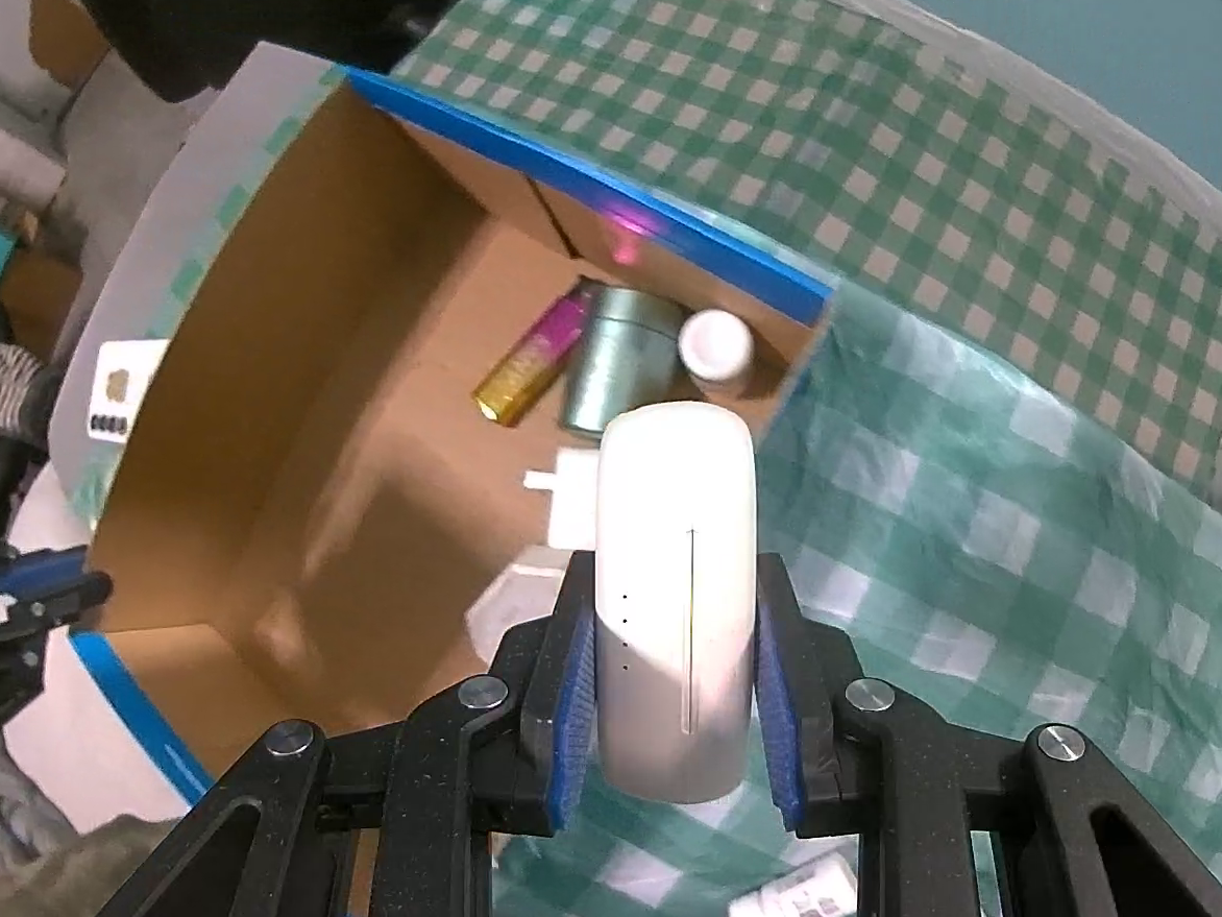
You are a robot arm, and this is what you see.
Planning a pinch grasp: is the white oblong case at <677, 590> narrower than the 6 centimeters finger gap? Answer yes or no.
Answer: yes
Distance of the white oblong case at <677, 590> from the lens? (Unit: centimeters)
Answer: approx. 9.8 centimeters
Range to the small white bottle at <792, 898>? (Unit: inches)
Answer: approx. 8.7 inches
